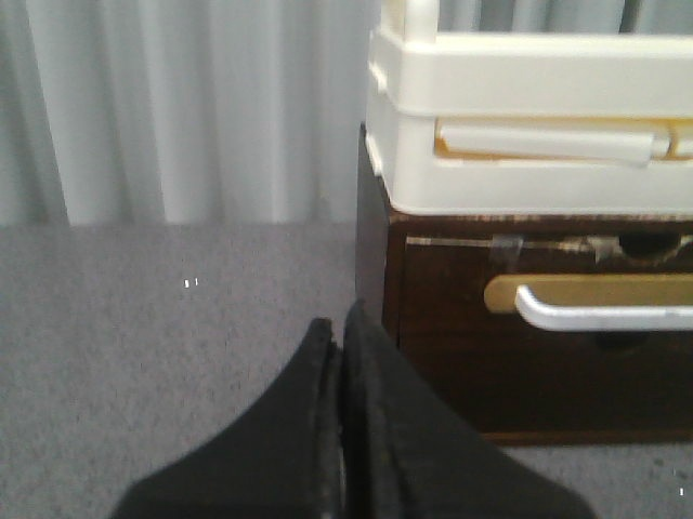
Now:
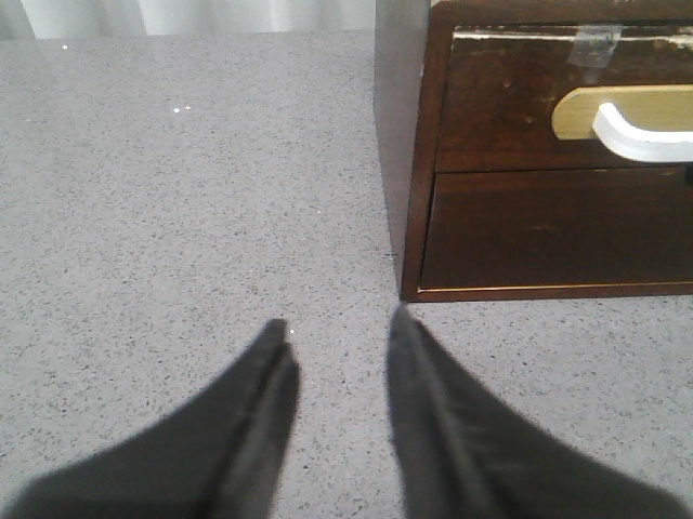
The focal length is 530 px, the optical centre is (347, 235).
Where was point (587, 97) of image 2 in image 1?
[507, 283]
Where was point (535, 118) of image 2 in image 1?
[471, 296]
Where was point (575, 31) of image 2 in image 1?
[491, 240]
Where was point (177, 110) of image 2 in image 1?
[187, 283]
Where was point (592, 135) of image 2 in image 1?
[515, 310]
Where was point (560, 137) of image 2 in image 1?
[491, 311]
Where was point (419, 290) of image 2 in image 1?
hidden
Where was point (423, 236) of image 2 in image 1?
hidden
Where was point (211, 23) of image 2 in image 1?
[222, 214]
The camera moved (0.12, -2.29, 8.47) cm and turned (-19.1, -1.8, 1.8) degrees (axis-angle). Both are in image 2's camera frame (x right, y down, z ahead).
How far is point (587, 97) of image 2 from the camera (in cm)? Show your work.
Same point in image 1: (507, 283)
Lens distortion: small
Corrected for the turn = (507, 283) rotated by (19.1, 1.8, -1.8) degrees = (529, 98)
Disparity in x = 529 - 587 = -58 px
Pixels from centre = 529 - 347 = 182 px
Depth = (focal length * move right - pixels from centre * move ahead) / disparity = (530 * 0.12 - 182 * 8.47) / (-58) = (63.6 - 1541.54) / (-58) = -1477.94 / (-58) = 25.5 cm
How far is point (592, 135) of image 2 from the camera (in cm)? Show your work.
Same point in image 1: (515, 310)
Lens distortion: small
Corrected for the turn = (515, 310) rotated by (19.1, 1.8, -1.8) degrees = (535, 126)
Disparity in x = 535 - 592 = -57 px
Pixels from centre = 535 - 347 = 188 px
Depth = (focal length * move right - pixels from centre * move ahead) / disparity = (530 * 0.12 - 188 * 8.47) / (-57) = (63.6 - 1592.36) / (-57) = -1528.76 / (-57) = 26.8 cm
